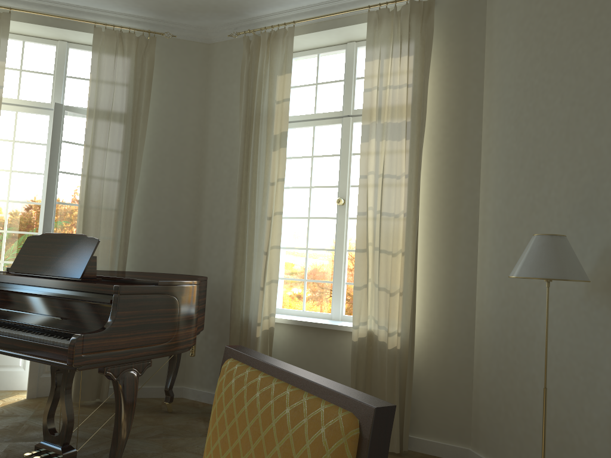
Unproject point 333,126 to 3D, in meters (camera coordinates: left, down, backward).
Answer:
(-0.26, -0.95, -4.89)

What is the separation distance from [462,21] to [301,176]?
1909 millimetres

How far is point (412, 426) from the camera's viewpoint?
156 inches

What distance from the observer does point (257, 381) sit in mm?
1219

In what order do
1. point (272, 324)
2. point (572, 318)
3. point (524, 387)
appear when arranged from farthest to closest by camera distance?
point (272, 324) → point (524, 387) → point (572, 318)

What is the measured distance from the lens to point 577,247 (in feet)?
9.62

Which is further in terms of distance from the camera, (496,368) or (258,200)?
(258,200)

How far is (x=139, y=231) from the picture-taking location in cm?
504

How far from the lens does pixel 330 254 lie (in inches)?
189

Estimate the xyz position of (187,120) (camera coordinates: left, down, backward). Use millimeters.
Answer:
(1162, -1074, -5218)

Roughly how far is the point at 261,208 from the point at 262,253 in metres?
0.39

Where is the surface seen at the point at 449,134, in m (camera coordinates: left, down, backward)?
(-1.10, -0.72, -4.03)

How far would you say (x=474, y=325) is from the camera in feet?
12.5

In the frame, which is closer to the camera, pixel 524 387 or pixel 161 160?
pixel 524 387

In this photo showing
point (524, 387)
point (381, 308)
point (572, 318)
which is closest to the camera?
point (572, 318)

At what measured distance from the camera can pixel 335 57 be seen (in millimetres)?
4954

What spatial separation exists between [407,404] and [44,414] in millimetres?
2479

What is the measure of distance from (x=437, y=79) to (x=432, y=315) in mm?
1821

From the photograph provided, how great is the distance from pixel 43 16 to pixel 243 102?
6.74 ft

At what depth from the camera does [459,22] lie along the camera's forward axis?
4.07 meters

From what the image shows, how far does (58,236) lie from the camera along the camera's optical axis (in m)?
3.42

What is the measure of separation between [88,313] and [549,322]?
2.65m

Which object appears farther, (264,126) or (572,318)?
(264,126)
